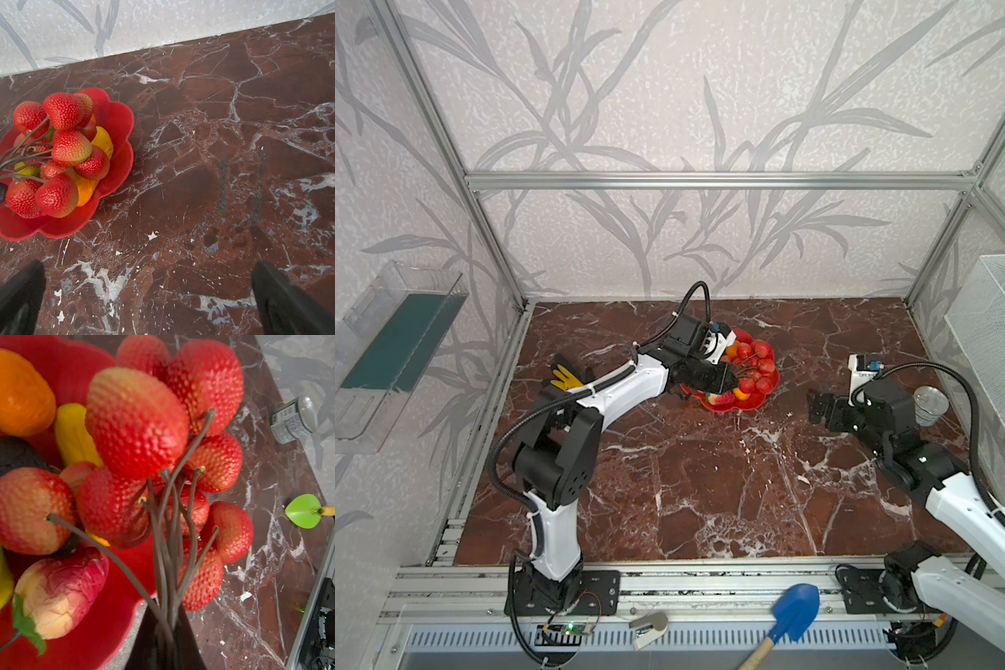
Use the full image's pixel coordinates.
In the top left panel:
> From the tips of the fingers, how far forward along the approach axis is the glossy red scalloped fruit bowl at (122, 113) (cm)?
Projected onto the approach axis, the distance from the fingertips to the glossy red scalloped fruit bowl at (122, 113) comes to 27.5 centimetres.
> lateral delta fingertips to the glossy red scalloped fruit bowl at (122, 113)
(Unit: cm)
Relative to the jaws, the side-to-side position of the glossy red scalloped fruit bowl at (122, 113) is 3.6 centimetres to the left.
